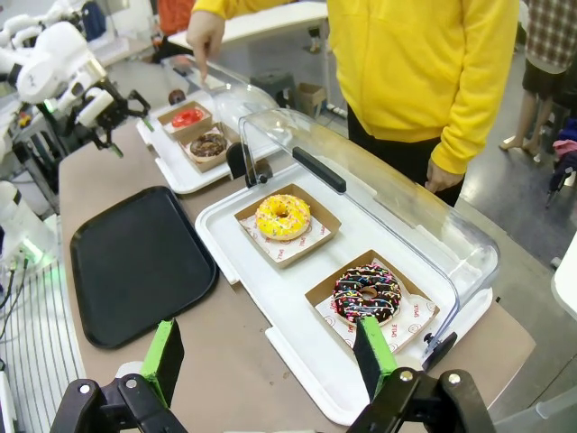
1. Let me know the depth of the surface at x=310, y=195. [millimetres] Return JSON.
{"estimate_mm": 578}
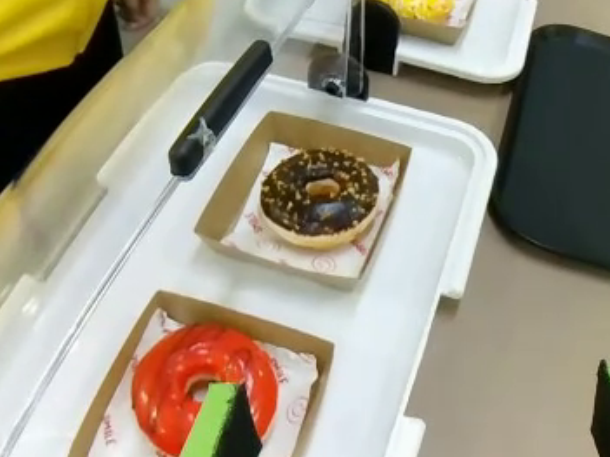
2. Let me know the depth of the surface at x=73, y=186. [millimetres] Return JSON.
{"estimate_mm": 478}
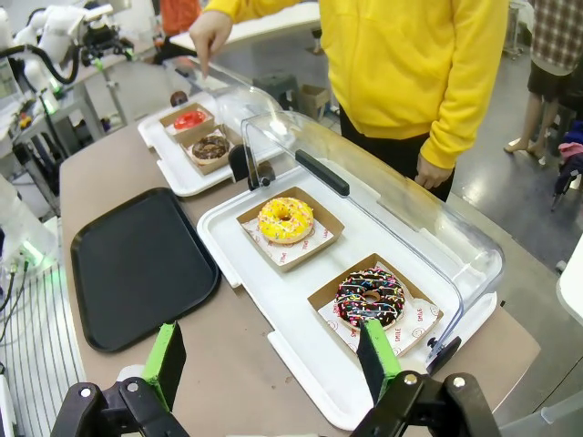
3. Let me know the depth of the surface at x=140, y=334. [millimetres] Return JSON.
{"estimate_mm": 457}
